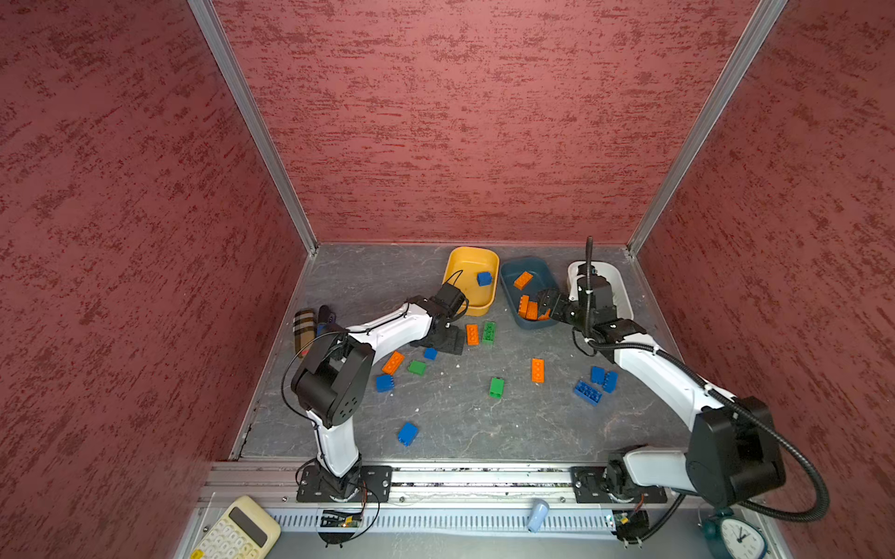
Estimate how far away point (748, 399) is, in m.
0.446
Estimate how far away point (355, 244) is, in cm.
124.1
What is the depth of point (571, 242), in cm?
126.6
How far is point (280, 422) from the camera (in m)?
0.845
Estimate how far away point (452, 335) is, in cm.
85.2
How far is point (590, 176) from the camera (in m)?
1.045
